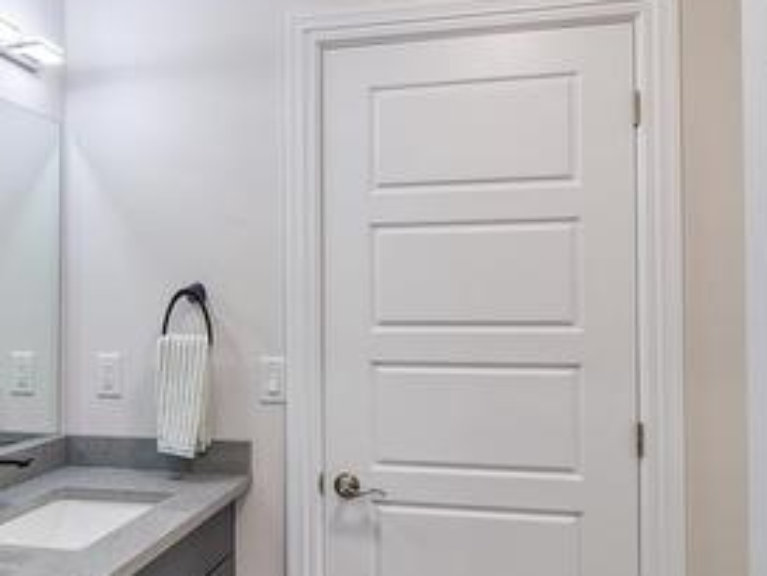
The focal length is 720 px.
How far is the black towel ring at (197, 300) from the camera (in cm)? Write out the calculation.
Opposite edges: (180, 287), (212, 346)
True span ~ 19.7 cm
Span in the image = sqrt((212 - 180)**2 + (346 - 287)**2) = 67 px
Depth = focal length * true span / span in the image = 720 * 19.7 / 67 = 211.7 cm
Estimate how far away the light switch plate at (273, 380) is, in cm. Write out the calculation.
Opposite edges: (272, 355), (272, 405)
True span ~ 14.2 cm
Span in the image = 405 - 355 = 50 px
Depth = focal length * true span / span in the image = 720 * 14.2 / 50 = 204.5 cm
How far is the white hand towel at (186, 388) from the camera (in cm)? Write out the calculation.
Opposite edges: (185, 334), (182, 458)
True span ~ 35.2 cm
Span in the image = sqrt((185 - 182)**2 + (458 - 334)**2) = 124 px
Depth = focal length * true span / span in the image = 720 * 35.2 / 124 = 204.4 cm
